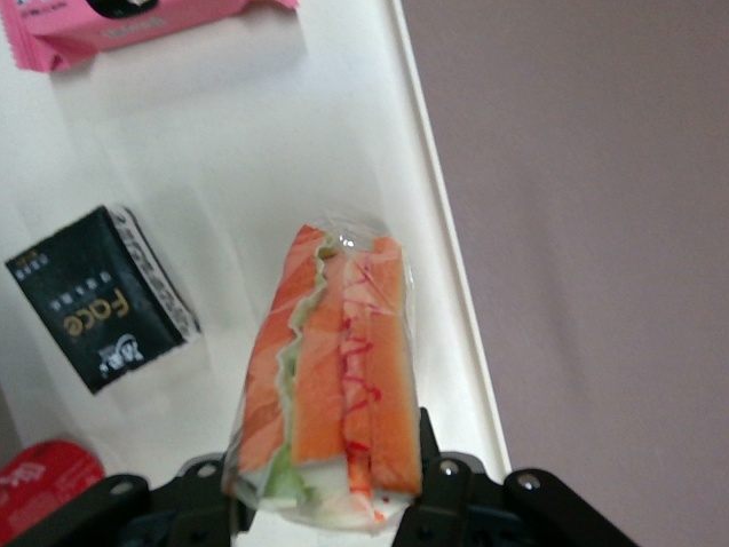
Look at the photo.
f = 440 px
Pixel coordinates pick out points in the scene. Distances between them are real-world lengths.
The spot at pixel [340, 525] and the spot at pixel [675, 140] sit about 23cm from each other.
The real-world distance between the spot at pixel [316, 44] and the spot at pixel [475, 28] is approximately 8cm.
The distance separating the spot at pixel [32, 353] and the spot at pixel [616, 134] is roughly 32cm.
The z-distance from the camera to the spot at pixel [340, 525] is 11cm.
Measured from the camera, the spot at pixel [28, 46] is 18cm away.
The picture puts the spot at pixel [32, 353] at a depth of 23cm.
The spot at pixel [475, 28] has a depth from the camera of 21cm.
In this image, the depth of the spot at pixel [616, 134] is roughly 21cm.
